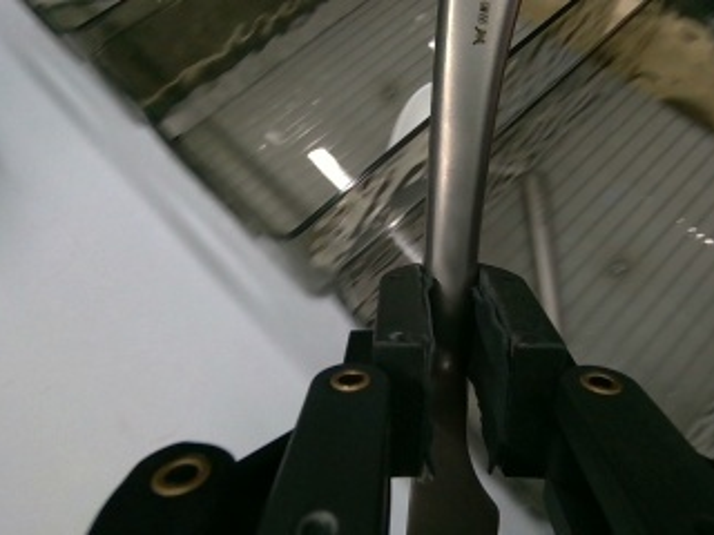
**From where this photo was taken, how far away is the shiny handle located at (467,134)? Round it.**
Approximately 8 centimetres.

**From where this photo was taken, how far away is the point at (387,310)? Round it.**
Approximately 8 centimetres.

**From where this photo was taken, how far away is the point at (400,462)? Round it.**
Approximately 7 centimetres.

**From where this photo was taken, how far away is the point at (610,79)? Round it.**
Approximately 27 centimetres.

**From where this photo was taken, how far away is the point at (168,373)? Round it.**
Approximately 26 centimetres.

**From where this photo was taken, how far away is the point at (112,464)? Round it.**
Approximately 25 centimetres.

